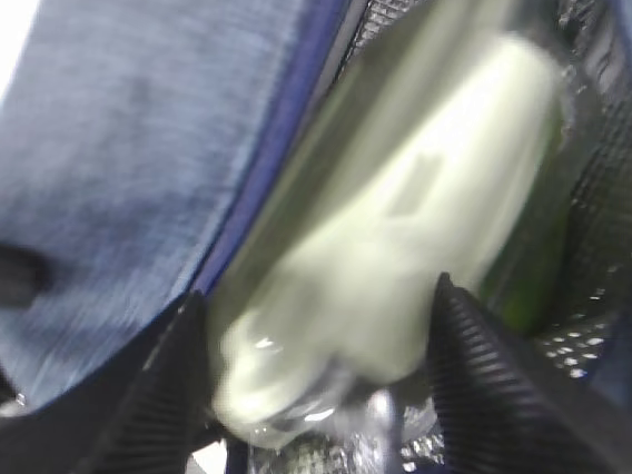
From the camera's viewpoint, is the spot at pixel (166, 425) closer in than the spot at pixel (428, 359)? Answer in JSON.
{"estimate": true}

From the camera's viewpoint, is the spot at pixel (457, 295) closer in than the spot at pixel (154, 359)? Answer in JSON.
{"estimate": false}

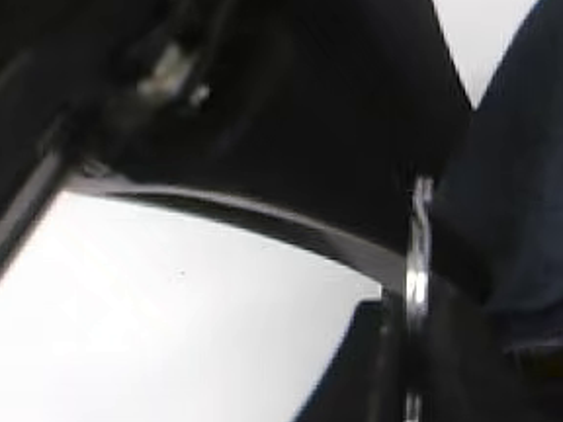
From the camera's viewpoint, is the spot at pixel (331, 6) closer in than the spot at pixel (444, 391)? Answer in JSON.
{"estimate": false}

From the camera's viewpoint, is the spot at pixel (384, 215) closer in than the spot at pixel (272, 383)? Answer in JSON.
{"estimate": true}

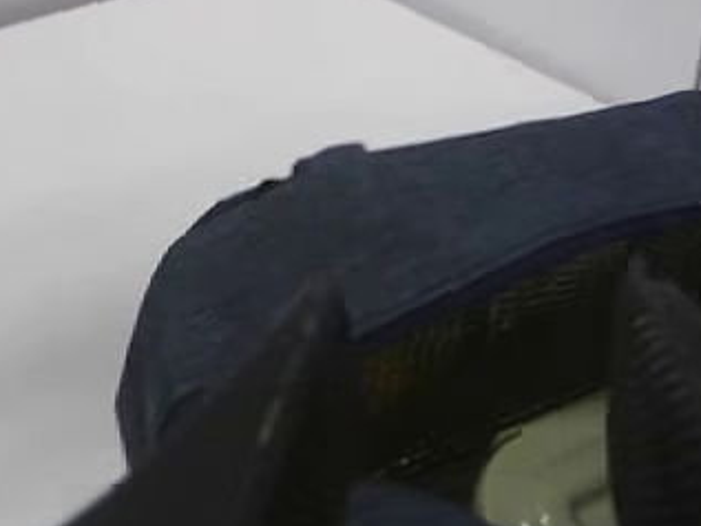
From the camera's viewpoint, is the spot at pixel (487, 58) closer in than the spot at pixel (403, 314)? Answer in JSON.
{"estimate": false}

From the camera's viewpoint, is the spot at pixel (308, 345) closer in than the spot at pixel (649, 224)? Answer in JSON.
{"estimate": true}

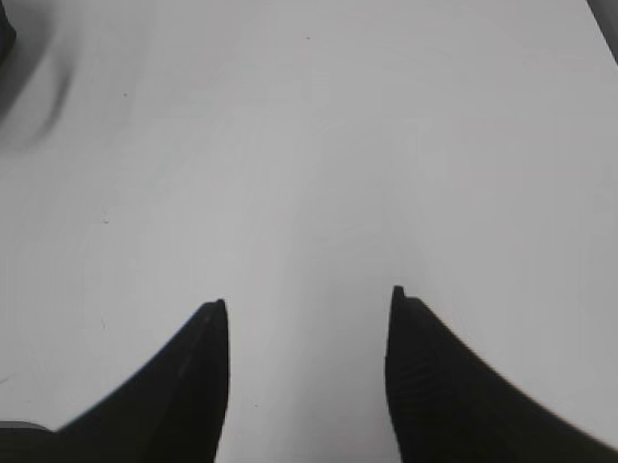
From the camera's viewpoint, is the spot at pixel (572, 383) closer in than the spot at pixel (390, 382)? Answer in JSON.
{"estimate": false}

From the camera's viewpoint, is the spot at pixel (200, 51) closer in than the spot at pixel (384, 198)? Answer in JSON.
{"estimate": false}

